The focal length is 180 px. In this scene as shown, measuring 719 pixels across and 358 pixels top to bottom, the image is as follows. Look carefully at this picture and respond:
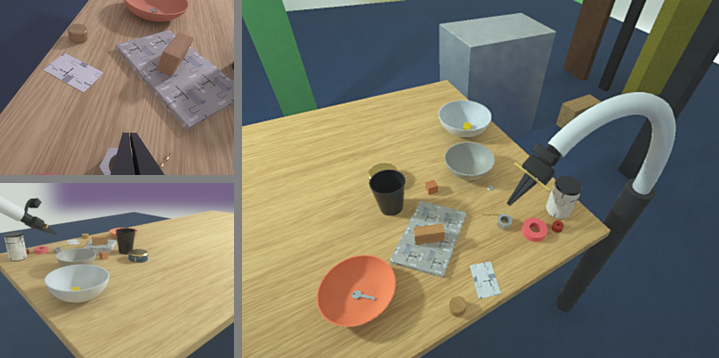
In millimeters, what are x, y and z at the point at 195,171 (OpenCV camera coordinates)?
(94, 101, 216)

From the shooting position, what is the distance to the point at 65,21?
1.986 m

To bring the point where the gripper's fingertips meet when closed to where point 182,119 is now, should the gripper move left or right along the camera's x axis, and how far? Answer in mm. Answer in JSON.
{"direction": "right", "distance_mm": 81}

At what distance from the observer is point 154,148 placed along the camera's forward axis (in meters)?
0.230

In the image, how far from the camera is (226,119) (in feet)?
0.889

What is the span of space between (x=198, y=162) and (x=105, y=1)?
439 mm

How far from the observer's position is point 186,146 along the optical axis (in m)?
0.236

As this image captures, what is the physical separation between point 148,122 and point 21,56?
159.0cm

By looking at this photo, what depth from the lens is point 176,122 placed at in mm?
259

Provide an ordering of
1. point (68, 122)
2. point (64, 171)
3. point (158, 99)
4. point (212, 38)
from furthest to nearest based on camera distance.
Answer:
point (212, 38) → point (158, 99) → point (68, 122) → point (64, 171)

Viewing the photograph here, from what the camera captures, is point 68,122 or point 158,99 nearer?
point 68,122

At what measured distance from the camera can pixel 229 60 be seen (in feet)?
1.202

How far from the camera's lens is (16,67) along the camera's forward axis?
1469 mm

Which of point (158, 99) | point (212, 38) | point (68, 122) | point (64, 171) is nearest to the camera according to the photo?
point (64, 171)

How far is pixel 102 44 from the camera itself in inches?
14.27

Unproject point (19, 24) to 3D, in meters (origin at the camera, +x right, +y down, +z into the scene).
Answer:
(-0.996, -0.641, 1.862)

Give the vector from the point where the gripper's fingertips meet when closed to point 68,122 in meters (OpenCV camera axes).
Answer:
(-0.075, 0.008, 0.098)

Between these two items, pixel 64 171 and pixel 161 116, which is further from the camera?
pixel 161 116

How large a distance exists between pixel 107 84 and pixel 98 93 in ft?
0.081

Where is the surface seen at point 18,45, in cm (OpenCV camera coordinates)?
(-88.8, -37.9, 164.6)

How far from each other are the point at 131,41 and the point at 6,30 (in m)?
1.855

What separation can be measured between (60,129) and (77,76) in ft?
0.317

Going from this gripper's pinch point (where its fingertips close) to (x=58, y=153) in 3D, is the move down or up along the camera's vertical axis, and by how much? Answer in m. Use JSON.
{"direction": "down", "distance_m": 0.040}

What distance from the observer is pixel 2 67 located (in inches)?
57.27

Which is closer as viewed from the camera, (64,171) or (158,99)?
(64,171)

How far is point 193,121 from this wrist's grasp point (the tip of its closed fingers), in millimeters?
140
